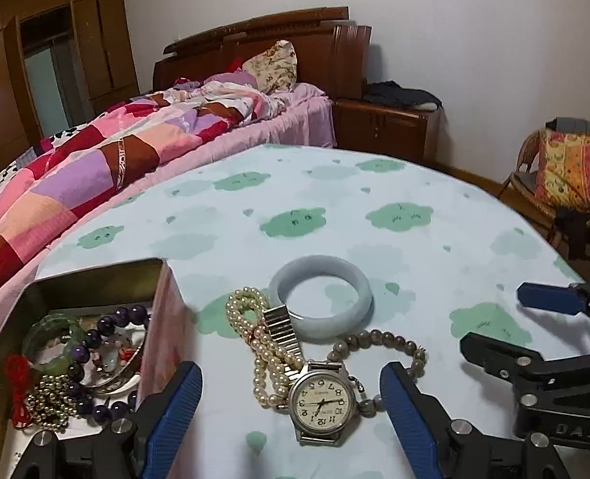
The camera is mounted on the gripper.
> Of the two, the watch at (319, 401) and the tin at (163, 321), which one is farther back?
The tin
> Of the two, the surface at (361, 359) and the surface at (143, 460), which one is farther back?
The surface at (361, 359)
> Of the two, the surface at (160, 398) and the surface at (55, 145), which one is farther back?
The surface at (55, 145)
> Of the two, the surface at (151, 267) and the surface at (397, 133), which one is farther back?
The surface at (397, 133)
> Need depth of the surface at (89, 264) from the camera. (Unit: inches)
Approximately 10 inches
